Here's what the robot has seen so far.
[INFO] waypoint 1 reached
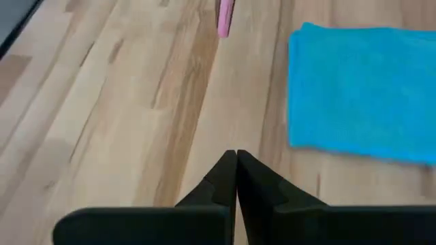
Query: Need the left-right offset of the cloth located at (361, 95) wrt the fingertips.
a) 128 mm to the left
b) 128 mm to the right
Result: b) 128 mm to the right
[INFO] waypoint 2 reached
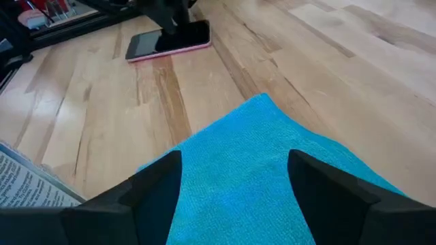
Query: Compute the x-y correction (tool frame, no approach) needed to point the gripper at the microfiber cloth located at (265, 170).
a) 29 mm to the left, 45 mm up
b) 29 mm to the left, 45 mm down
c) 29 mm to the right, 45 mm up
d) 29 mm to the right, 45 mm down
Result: d) 29 mm to the right, 45 mm down
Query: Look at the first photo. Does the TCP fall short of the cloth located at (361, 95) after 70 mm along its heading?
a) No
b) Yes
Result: b) Yes
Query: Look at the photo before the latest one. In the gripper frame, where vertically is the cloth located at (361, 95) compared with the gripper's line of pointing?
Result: 6 mm up
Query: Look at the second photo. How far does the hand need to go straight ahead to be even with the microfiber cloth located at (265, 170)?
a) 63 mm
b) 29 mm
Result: a) 63 mm
